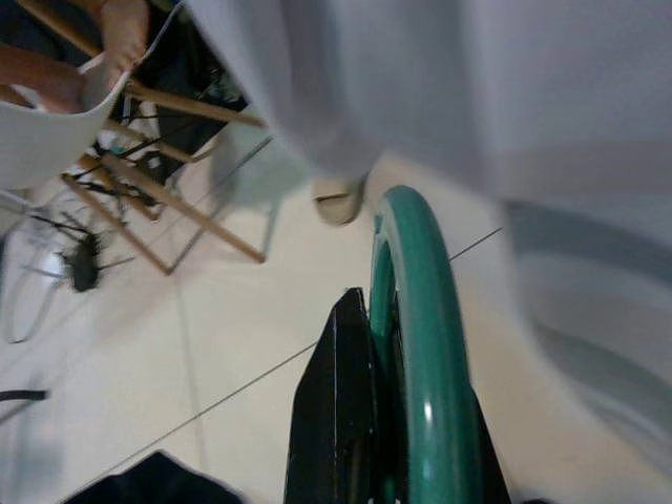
Distance from camera: which is greater, the surface at (339, 213) or the surface at (179, 265)? Format: JSON
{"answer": "surface at (179, 265)"}
dist the surface at (317, 377) to the surface at (347, 375)? Measure in centimeters. Format: JSON
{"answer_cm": 0.7}
the surface at (317, 377) further than 5 centimeters from cam
Format: JSON
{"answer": true}
the surface at (190, 352) further than 200 centimeters from cam
Format: JSON
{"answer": false}
How far away does the surface at (347, 375) sit from the point where this was shot? Measure in centimeters. Format: JSON
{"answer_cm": 7.2}
Report the depth value at the surface at (183, 255). Measure in centimeters. Format: JSON
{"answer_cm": 120.4}
